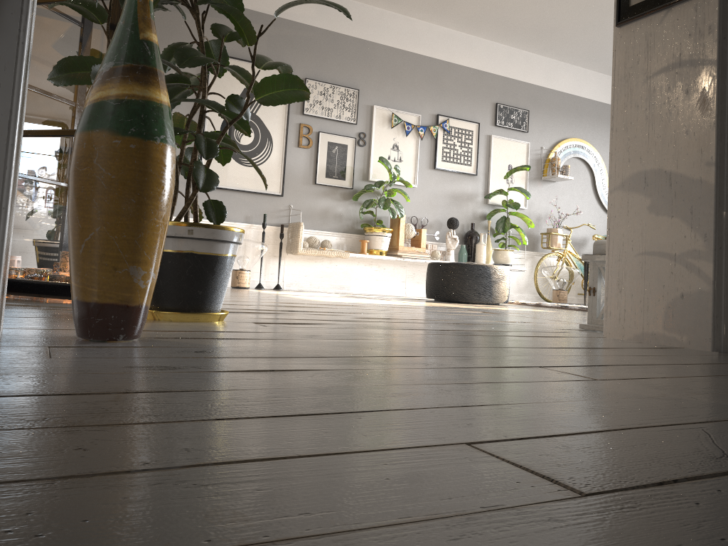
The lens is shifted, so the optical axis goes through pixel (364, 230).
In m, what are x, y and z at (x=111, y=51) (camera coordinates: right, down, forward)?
(-0.53, -0.38, 1.33)

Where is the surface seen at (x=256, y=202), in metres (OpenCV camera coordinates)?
(-1.01, -0.26, 5.90)

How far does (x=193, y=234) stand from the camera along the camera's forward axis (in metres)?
1.85

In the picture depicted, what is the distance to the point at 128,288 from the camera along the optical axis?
4.22 feet

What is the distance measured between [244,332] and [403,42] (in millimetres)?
5612

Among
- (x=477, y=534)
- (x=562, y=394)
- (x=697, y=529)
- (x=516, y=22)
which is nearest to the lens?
(x=477, y=534)

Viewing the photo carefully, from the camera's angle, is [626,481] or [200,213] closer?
[626,481]

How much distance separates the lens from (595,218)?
803 centimetres

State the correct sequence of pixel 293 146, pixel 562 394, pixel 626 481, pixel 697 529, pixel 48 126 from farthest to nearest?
pixel 293 146
pixel 48 126
pixel 562 394
pixel 626 481
pixel 697 529

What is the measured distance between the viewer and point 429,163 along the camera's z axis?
22.5 ft

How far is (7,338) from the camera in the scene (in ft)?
4.08

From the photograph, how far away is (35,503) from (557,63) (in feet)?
26.8

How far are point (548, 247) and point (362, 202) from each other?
2.44 metres

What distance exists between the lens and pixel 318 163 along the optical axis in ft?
20.4

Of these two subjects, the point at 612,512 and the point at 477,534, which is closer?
the point at 477,534

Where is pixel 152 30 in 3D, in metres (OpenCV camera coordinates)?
(-0.46, -0.44, 1.38)

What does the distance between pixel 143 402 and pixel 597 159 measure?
8.05 metres

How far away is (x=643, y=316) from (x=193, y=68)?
464 centimetres

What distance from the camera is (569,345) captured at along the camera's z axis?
1890 millimetres

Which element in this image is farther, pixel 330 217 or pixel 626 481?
pixel 330 217

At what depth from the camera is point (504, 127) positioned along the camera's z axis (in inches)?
289

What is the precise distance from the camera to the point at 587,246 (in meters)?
7.94

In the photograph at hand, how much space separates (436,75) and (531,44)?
1.31m
